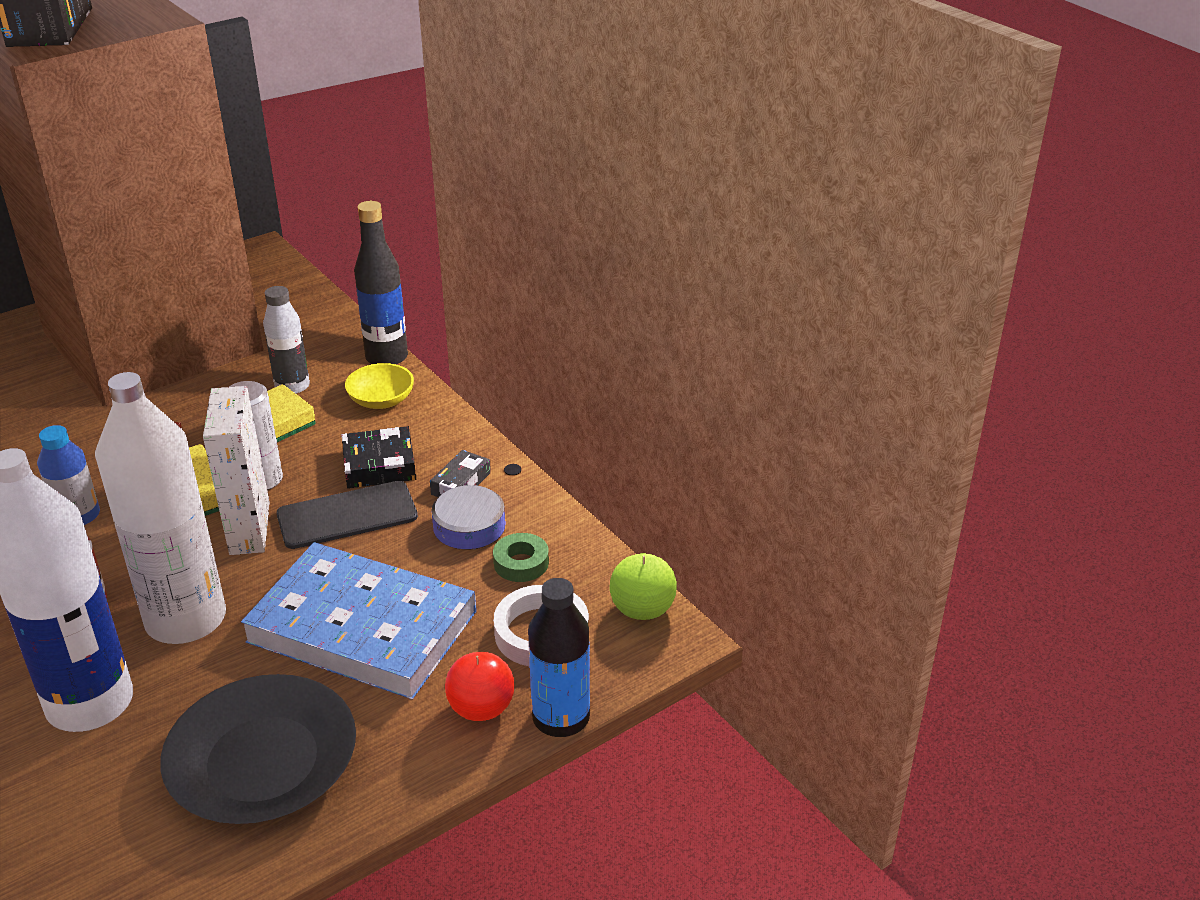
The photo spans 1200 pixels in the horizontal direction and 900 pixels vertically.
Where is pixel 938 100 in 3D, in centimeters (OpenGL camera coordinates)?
(33.8, 34.9, -135.0)

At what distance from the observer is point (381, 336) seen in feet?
6.063

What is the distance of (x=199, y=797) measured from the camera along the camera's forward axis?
4.166 feet

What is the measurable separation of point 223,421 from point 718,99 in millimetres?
698

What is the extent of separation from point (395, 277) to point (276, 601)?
0.536 metres

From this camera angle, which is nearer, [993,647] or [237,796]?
[237,796]

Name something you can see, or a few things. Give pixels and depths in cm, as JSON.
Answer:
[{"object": "bottle", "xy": [379, 291], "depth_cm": 180.6}, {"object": "box", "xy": [237, 469], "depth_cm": 149.1}]

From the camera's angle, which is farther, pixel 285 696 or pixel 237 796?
pixel 285 696

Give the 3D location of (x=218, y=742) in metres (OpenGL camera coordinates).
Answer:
(-0.377, -0.289, -1.335)

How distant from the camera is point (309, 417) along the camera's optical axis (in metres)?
1.754

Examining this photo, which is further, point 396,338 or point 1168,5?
point 1168,5

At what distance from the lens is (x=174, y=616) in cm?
142.5

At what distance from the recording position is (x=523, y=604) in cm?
147.8

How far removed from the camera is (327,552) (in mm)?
1520

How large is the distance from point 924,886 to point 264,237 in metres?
1.418

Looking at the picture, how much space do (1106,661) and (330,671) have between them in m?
1.441

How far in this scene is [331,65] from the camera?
13.998 ft

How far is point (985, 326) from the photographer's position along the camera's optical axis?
140.7cm
